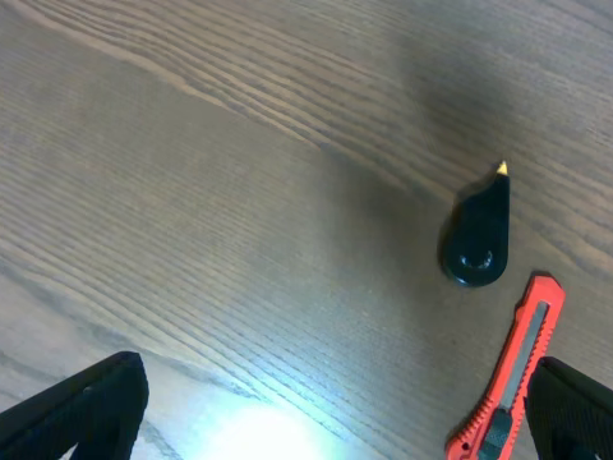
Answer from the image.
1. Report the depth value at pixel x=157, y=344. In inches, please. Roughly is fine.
Around 12 in.
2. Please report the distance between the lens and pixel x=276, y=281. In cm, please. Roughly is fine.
Around 31 cm.
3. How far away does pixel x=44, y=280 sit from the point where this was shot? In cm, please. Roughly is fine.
Approximately 33 cm.
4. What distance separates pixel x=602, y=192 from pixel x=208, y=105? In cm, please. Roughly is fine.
32 cm
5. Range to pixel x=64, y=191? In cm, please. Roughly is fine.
It's roughly 34 cm from the lens.
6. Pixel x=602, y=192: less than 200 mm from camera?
No.
